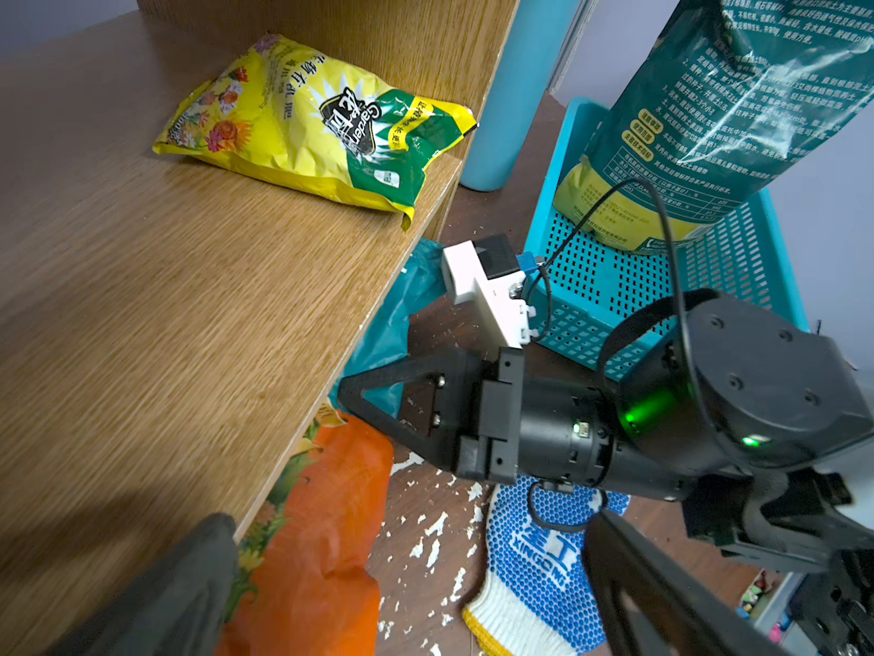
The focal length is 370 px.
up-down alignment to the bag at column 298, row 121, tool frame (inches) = up: 3
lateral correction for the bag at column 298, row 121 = left
